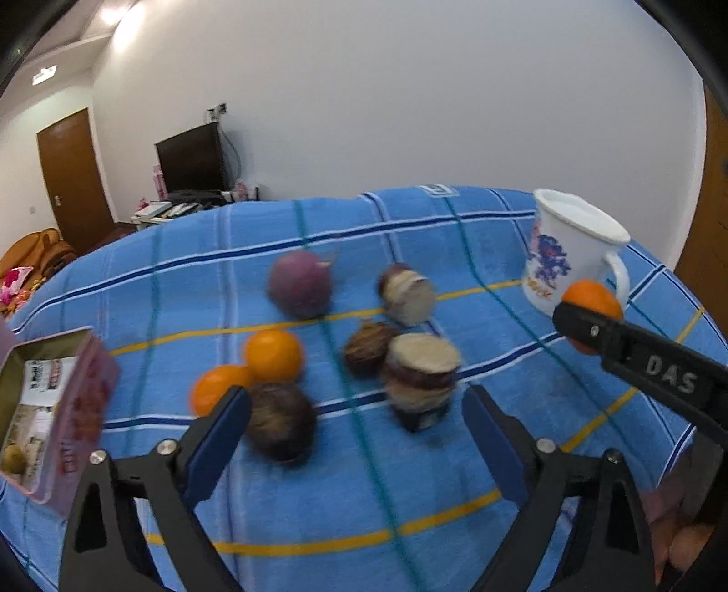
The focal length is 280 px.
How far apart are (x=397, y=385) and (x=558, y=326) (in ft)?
0.321

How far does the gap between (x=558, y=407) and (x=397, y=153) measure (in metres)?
1.154

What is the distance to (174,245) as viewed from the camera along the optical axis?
9.06 inches

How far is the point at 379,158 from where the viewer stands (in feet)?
3.545

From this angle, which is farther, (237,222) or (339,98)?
(339,98)

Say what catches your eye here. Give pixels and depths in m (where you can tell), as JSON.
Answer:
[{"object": "purple fruit", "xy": [300, 284], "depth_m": 0.192}, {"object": "blue checked cloth", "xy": [409, 478], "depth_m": 0.122}, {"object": "cut brown fruit", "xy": [421, 368], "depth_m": 0.128}, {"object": "pink open tin box", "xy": [59, 409]}, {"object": "dark round fruit", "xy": [280, 421], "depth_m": 0.126}]

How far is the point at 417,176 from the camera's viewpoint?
1.061 m

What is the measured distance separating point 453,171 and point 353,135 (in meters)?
0.466

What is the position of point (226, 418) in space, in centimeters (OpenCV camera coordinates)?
(-4.7, 3.9, 8.9)

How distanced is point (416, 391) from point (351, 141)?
124.6cm

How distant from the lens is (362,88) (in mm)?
893

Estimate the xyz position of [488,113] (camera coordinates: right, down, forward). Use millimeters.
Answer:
(493, -738, 756)

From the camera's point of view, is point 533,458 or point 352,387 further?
point 352,387

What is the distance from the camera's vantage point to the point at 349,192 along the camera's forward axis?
4.114 ft

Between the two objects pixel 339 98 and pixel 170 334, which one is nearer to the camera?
pixel 170 334

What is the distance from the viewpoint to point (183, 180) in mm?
1499

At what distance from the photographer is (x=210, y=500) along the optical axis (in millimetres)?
107

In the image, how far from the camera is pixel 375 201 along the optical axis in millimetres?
260
